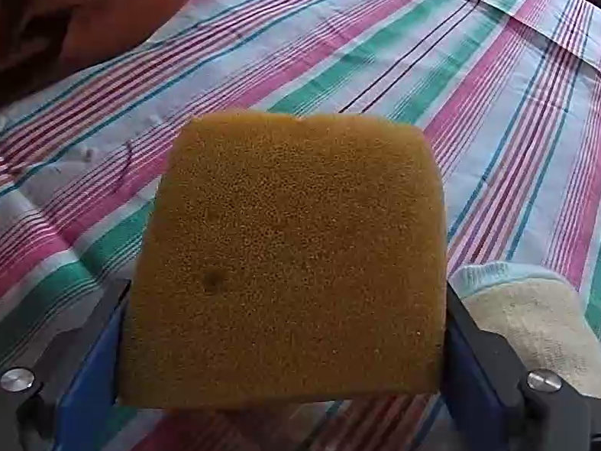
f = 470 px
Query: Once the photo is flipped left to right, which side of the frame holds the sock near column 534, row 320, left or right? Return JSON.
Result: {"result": "left"}
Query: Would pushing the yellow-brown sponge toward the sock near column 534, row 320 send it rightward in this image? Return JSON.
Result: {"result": "yes"}
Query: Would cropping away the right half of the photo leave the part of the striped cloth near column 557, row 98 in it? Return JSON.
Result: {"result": "no"}
